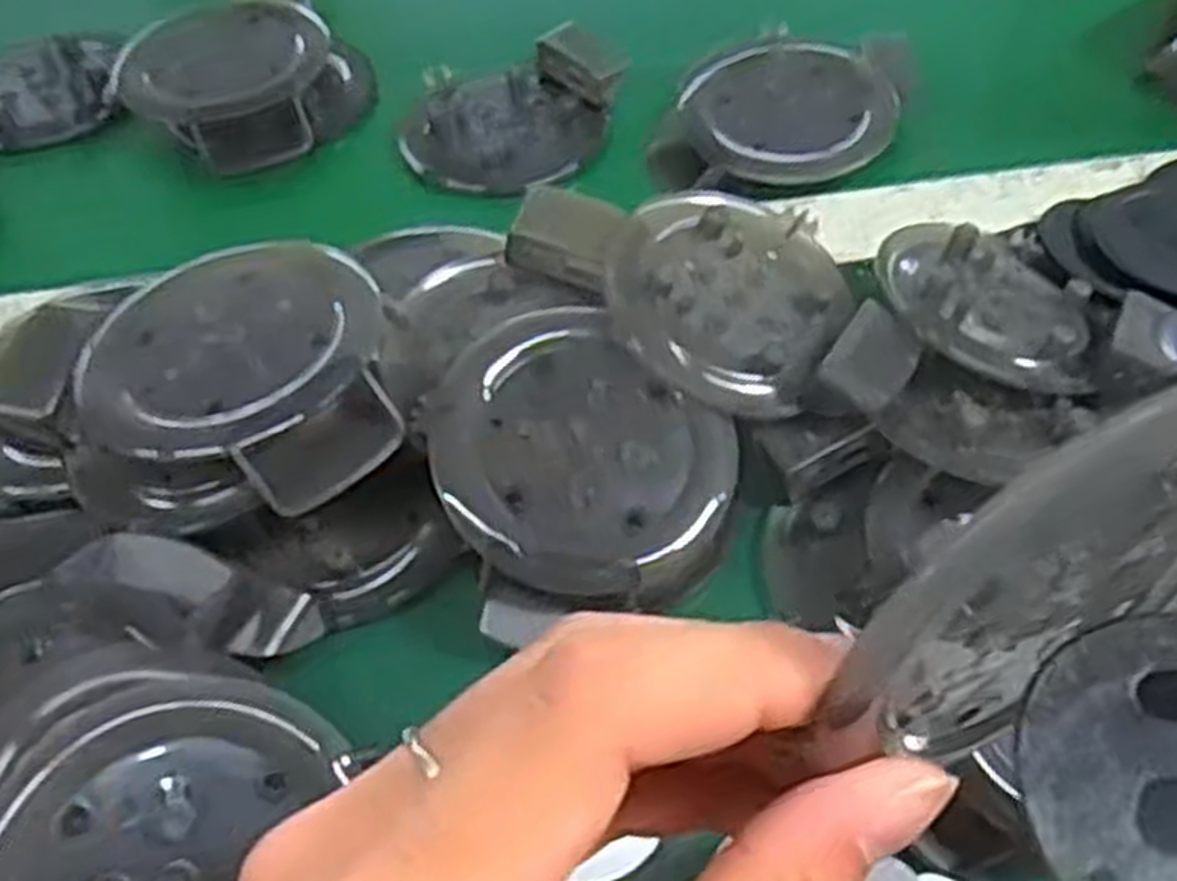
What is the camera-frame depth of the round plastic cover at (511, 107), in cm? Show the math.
Edges: (399, 152), (621, 76)
Real size parallel to the image plane ≈ 10.3 cm
Apparent size = √((621 − 399)² + (152 − 76)²) = 235 px
Focal length ≈ 1150 px
Distance = focal length × real size / apparent size = 1150 × 10.3 / 235 = 50.4 cm
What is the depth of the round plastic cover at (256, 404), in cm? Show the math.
Edges: (67, 421), (405, 421)
Real size parallel to the image plane ≈ 10.4 cm
Apparent size = 405 − 67 = 338 px
Distance = focal length × real size / apparent size = 1150 × 10.4 / 338 = 35.4 cm
